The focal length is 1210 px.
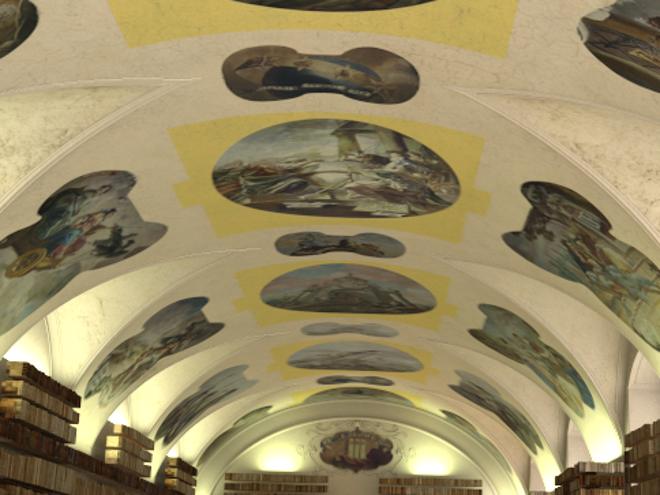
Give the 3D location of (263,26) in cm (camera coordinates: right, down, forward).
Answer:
(-74, -249, 1361)

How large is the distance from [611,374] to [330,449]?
18.8 meters

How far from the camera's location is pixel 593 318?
22.9m

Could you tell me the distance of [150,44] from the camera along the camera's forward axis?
13.7 meters

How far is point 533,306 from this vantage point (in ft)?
75.3

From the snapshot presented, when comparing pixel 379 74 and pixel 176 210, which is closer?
pixel 379 74

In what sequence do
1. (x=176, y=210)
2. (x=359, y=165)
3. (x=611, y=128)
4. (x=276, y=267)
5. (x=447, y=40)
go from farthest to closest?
(x=276, y=267) > (x=176, y=210) > (x=359, y=165) > (x=611, y=128) > (x=447, y=40)

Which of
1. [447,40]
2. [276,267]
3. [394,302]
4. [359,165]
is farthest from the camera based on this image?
[394,302]

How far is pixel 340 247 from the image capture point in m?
22.7

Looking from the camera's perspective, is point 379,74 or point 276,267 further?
point 276,267

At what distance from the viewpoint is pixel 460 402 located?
3775 centimetres

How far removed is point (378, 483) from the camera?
133 feet

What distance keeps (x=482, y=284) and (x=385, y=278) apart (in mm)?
2501

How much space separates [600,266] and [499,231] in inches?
76.2

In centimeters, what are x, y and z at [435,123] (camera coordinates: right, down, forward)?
(141, -165, 1595)

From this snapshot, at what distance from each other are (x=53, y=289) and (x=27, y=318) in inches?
24.5

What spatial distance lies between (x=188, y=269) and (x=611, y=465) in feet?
29.1

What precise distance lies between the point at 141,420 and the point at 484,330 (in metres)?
10.1

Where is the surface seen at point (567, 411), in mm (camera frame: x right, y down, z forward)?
(5329, 3659, 26938)

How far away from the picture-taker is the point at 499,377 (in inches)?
1204

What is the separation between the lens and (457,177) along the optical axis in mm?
17776

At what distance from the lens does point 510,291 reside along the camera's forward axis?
22760 millimetres
